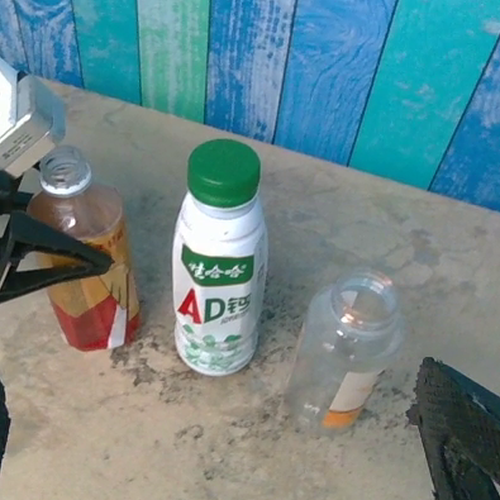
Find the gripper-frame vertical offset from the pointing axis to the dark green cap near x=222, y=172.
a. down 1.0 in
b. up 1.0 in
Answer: a
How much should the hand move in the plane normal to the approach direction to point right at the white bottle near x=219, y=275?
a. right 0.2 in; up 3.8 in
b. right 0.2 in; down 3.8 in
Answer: b
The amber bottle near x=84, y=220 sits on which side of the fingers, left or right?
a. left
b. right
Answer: a
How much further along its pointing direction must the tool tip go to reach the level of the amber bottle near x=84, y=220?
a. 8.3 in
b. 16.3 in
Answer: a
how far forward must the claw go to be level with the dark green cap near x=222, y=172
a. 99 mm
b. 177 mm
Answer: b
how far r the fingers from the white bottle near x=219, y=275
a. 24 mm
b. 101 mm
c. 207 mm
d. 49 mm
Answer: c
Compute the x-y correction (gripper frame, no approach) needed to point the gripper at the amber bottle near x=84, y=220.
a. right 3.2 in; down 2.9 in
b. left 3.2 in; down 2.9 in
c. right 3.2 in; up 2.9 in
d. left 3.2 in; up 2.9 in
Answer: b
